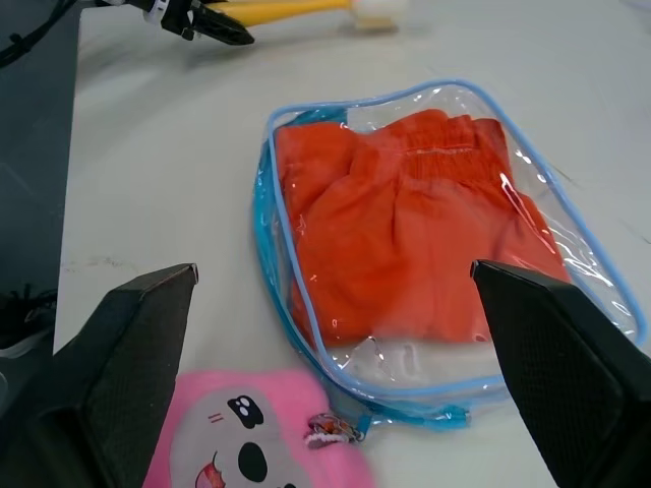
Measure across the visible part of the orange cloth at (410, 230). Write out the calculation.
True size ≈ 16.6 cm
Endpoints: (295, 244), (540, 215)
Apparent size = √((540 − 295)² + (244 − 215)²) = 247 px
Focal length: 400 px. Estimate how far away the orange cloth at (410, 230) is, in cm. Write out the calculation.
Depth = focal length × true size / apparent size = 400 × 16.6 / 247 = 26.9 cm
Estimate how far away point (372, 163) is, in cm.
28.4
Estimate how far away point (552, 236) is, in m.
0.279
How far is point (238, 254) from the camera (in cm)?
28.5
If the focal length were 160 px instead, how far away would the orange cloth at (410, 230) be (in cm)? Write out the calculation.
Depth = focal length × true size / apparent size = 160 × 16.6 / 247 = 10.8 cm
